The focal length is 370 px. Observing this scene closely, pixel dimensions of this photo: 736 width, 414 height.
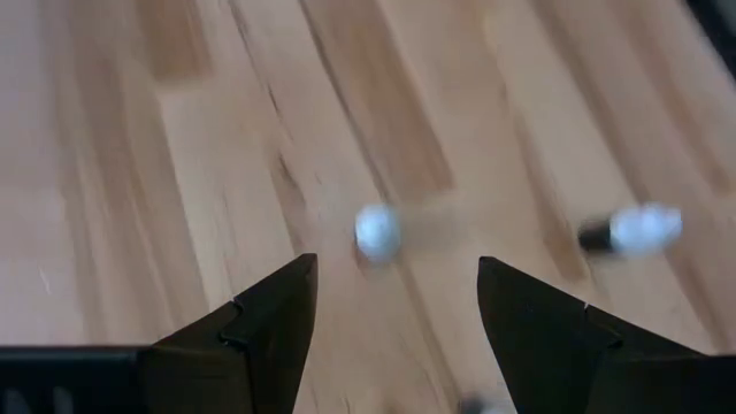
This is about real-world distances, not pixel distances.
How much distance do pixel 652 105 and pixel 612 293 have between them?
11.3cm

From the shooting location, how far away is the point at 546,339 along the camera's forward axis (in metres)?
0.070

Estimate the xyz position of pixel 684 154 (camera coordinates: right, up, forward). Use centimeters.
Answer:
(17.3, 3.1, 20.3)

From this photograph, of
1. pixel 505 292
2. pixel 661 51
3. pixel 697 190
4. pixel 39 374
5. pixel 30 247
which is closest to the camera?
pixel 39 374

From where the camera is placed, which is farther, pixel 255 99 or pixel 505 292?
pixel 255 99

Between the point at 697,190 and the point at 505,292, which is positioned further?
the point at 697,190

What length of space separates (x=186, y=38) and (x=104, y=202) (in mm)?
98

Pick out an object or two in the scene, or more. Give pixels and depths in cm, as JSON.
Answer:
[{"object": "loose food coloring bottle", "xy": [376, 230], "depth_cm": 13.9}]

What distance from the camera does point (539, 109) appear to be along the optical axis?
205 mm

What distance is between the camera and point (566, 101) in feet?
0.680

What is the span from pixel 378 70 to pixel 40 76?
177mm

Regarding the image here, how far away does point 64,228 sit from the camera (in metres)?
0.174

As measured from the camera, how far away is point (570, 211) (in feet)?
0.628

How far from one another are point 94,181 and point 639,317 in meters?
0.274

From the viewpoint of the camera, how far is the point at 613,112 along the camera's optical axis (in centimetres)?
20.8

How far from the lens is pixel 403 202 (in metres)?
0.187

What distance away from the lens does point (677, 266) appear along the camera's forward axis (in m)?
0.187

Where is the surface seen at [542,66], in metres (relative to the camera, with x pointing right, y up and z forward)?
(0.098, 0.083, 0.212)
